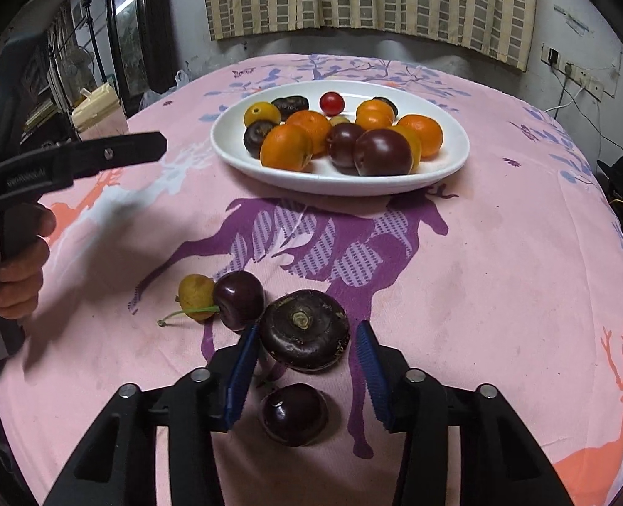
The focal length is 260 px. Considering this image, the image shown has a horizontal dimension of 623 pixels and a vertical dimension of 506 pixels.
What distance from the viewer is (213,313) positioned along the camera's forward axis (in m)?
0.137

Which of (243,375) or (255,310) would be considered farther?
(255,310)

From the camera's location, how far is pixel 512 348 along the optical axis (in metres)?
0.107

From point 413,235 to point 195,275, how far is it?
0.455 ft

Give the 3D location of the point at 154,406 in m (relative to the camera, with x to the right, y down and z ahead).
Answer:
(-0.051, 0.050, 0.061)

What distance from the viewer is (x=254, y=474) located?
0.081 m

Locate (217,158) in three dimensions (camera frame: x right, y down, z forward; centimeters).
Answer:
(-9.6, -9.9, 24.0)

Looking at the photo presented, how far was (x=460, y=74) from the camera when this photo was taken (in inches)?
27.47

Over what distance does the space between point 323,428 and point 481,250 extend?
150mm

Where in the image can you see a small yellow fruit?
(195, 297)

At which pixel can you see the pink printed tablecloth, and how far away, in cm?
(495, 291), 13.1 cm

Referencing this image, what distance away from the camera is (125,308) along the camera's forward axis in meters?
0.139

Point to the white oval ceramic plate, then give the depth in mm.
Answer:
(449, 168), 156 mm

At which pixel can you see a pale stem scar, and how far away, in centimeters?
(301, 318), 11.3 centimeters

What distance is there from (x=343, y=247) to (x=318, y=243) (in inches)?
0.67

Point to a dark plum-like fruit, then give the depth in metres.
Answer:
(295,413), 0.085 metres

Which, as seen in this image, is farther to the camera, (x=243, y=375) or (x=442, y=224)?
(x=442, y=224)

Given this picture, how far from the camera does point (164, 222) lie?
189 mm

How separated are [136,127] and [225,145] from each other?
0.312 metres

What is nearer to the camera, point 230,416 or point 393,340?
point 230,416

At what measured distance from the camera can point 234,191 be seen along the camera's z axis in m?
0.200

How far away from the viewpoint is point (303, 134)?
0.549ft

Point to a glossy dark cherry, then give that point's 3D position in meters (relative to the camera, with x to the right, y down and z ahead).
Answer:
[239,305], at (-0.034, 0.025, 0.116)
